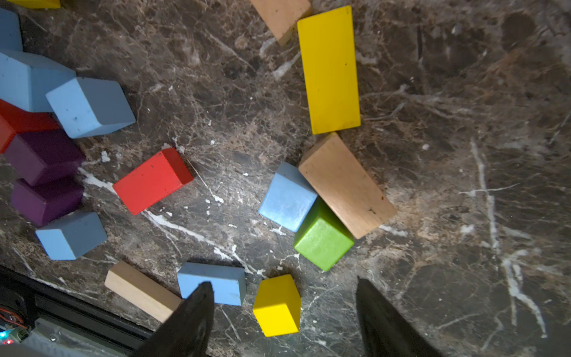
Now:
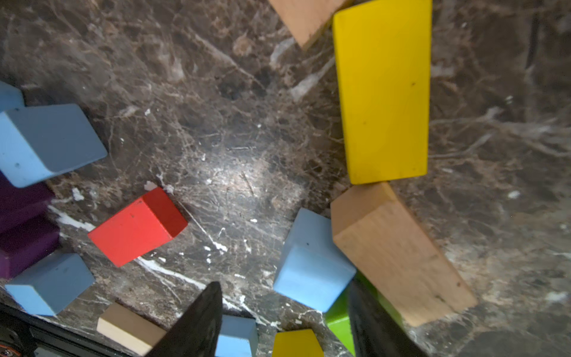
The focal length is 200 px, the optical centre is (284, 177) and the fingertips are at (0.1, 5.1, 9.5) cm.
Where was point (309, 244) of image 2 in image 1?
[286, 175]
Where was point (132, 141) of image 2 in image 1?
[156, 111]
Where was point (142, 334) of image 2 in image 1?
[145, 288]
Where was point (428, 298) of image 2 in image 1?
[364, 212]
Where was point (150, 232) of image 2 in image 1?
[165, 180]
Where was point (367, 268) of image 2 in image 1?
[322, 189]
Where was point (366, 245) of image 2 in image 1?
[319, 170]
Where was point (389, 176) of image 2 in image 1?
[336, 127]
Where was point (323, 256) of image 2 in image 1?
[295, 183]
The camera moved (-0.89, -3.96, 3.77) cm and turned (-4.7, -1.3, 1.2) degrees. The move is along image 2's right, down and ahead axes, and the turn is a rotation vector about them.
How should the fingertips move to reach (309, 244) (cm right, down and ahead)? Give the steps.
Match in image 1: (286, 175)
Lens distortion: small
Without the rotation = (286, 175) rotated by (4.7, 1.3, -1.2) degrees = (290, 158)
Shift in y = 158 - 244 = -86 px
Pixels from centre = 158 - 177 = -19 px
Depth = (focal length * move down - pixels from centre * move ahead) / shift = (200 * (-3.96) - (-19) * 3.77) / (-86) = (-792 - (-71.63)) / (-86) = -720.37 / (-86) = 8.4 cm
Right of the camera: about 1.1 cm
Down from the camera: about 2.6 cm
From the fingertips = (right, down, depth) - fingertips = (1.1, 2.6, 8.4) - (0.1, 5.1, 9.5) = (1.0, -2.5, -1.1) cm
Between the fingers? no
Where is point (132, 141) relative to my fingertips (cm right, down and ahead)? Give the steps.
Match in image 1: (156, 111)
Lens distortion: small, but non-square pixels can throw off triangulation
Depth: about 11.6 cm
Right of the camera: about -8.8 cm
Down from the camera: about -1.9 cm
From the fingertips = (right, down, depth) - fingertips = (-8.8, -1.9, 11.6) - (0.1, 5.1, 9.5) = (-8.9, -7.0, 2.1) cm
Between the fingers? no
